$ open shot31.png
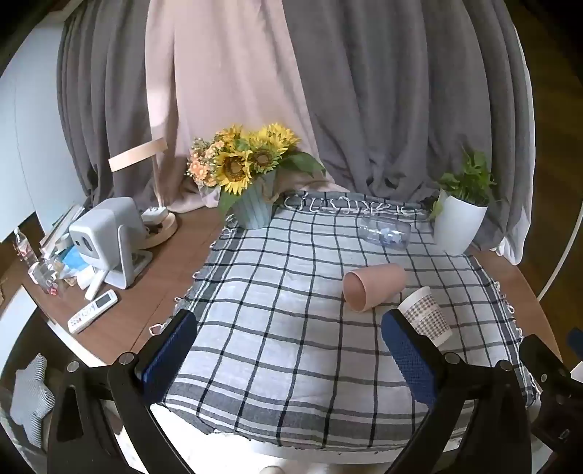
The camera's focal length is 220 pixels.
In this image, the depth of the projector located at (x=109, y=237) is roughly 36.3 centimetres.
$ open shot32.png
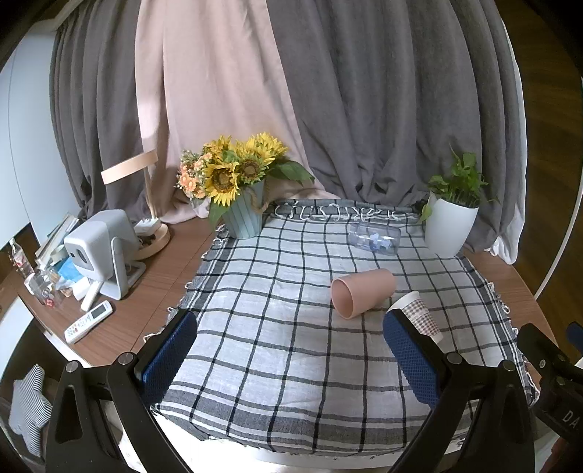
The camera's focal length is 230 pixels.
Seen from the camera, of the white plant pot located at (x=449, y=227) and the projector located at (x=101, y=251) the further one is the white plant pot.
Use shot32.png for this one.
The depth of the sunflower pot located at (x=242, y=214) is 56.4 centimetres.
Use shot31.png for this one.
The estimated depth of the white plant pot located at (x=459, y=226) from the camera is 42.5 centimetres.
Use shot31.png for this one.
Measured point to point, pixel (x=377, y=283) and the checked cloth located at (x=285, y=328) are 17.0 centimetres apart.
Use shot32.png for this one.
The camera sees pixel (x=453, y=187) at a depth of 42.6 centimetres.
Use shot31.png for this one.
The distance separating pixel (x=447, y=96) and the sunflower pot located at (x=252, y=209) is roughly 63.0 centimetres.
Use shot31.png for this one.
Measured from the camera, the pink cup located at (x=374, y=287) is 33.8 centimetres away.
